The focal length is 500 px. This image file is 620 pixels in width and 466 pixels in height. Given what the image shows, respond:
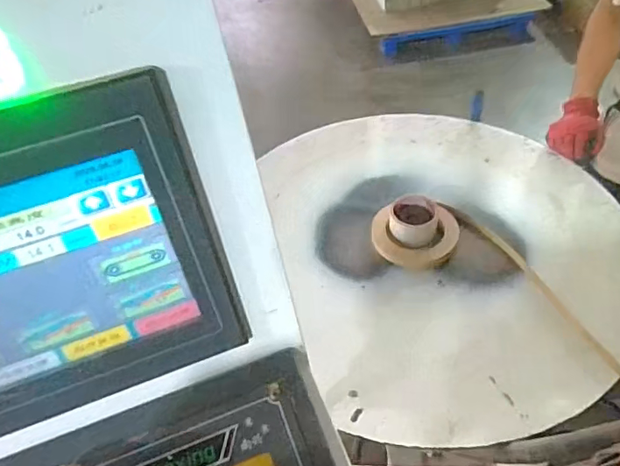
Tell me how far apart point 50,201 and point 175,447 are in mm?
191

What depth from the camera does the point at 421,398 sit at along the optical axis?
72.8 cm

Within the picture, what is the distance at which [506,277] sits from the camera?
84.1 centimetres

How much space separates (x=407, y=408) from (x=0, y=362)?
0.55 meters

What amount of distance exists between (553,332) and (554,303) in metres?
0.06

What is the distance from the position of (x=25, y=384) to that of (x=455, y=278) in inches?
27.21

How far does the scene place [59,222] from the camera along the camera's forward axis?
0.887ft

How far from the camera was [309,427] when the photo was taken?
0.35 metres

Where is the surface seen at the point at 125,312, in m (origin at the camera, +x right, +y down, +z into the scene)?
(-0.115, 0.050, 0.315)

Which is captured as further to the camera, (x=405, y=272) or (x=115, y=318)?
(x=405, y=272)

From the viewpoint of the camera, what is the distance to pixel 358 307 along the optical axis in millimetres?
836

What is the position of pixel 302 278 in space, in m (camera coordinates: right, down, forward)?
(-0.013, 0.076, 0.853)

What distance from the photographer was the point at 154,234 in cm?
29.6

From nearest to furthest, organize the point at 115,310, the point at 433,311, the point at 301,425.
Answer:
1. the point at 115,310
2. the point at 301,425
3. the point at 433,311

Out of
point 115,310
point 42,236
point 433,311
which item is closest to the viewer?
point 42,236

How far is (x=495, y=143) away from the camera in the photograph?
1.12 meters

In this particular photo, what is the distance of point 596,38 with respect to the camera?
1.10 metres

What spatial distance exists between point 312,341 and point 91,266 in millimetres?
521

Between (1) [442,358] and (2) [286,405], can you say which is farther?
(1) [442,358]

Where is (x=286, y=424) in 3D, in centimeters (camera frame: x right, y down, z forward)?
(-1.6, 13.5, 35.4)

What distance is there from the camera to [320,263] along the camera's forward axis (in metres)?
0.88

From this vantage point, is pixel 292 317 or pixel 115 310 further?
pixel 292 317

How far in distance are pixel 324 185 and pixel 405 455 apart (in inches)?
21.69
